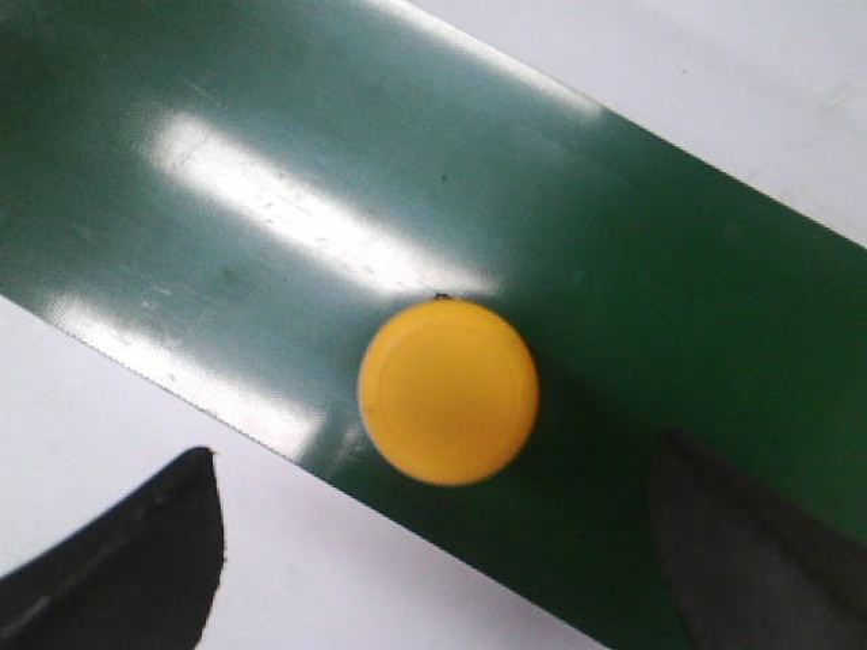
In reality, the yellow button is 4.1 cm wide.
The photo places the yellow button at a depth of 15.1 cm.
